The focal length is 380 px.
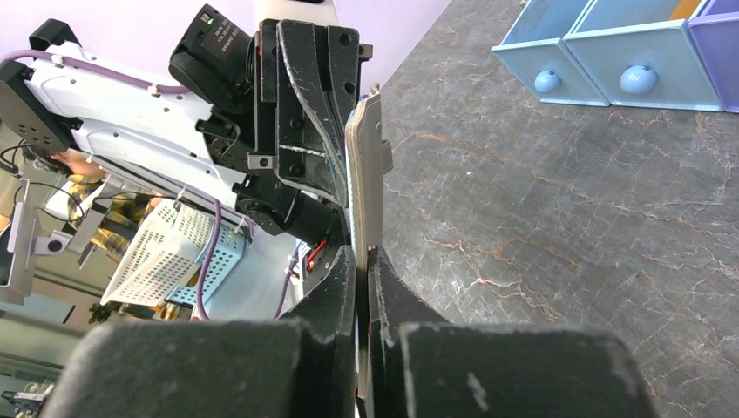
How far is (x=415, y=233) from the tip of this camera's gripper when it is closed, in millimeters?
266

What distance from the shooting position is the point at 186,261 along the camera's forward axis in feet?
2.632

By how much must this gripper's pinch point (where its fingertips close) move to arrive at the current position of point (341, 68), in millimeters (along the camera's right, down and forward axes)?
(-15, -104, 82)

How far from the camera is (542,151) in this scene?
1.067 ft

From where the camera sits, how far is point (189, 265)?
0.811m

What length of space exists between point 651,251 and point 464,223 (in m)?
0.157

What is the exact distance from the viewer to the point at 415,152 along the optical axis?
49.2cm

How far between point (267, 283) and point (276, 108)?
472 mm

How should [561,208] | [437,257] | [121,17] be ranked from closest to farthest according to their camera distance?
[561,208], [437,257], [121,17]

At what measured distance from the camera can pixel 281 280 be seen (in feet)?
2.038

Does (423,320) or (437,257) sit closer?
(423,320)

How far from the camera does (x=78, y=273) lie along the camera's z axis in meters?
4.159

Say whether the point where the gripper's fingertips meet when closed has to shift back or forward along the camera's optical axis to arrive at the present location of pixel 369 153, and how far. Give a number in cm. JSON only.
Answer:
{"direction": "back", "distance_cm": 3.4}

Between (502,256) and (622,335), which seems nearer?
(622,335)

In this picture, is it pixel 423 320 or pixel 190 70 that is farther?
pixel 190 70

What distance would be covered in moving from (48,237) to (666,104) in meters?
0.999

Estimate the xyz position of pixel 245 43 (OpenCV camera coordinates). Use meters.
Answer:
(-0.097, -0.133, 0.297)

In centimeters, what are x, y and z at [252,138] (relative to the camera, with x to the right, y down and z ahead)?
(-10.8, -6.8, 35.2)

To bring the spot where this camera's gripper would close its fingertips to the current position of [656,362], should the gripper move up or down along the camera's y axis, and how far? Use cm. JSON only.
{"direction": "down", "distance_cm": 6.4}

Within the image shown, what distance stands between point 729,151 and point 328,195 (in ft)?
0.765

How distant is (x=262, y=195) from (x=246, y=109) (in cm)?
15.2

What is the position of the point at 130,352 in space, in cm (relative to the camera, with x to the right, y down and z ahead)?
(-2.1, 1.2, 3.3)

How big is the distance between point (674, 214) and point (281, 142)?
243mm

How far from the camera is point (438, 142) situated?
45.9 cm

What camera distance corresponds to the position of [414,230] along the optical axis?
0.412m

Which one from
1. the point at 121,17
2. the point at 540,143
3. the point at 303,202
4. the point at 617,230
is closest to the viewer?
the point at 617,230

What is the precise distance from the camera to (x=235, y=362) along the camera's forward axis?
0.032 metres
